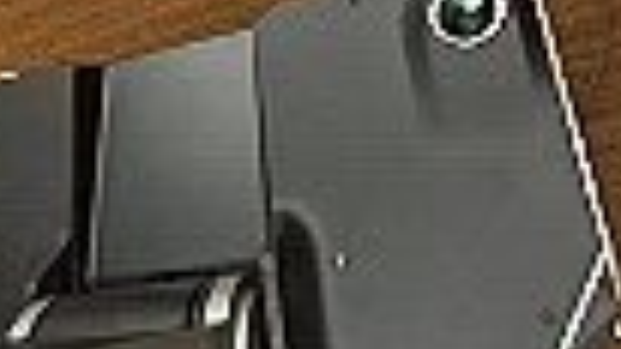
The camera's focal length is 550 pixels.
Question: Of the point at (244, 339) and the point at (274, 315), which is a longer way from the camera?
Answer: the point at (274, 315)

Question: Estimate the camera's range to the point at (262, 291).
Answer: 0.373 metres

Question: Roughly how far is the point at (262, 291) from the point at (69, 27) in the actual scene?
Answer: 0.666 metres

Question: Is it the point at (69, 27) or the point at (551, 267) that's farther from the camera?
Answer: the point at (69, 27)

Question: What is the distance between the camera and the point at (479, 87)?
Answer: 0.424 metres

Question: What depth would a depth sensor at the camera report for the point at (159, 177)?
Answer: 0.503 metres

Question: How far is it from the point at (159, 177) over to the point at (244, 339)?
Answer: 0.223 metres

